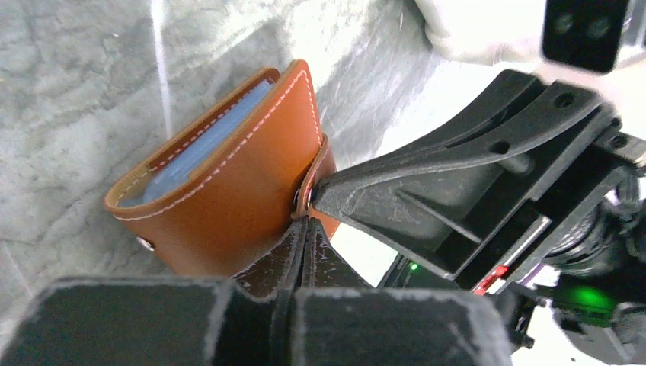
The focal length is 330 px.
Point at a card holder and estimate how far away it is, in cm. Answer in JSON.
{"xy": [212, 221], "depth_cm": 10.2}
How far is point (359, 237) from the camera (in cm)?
27.3
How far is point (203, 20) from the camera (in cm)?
9.6
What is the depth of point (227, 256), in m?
0.116
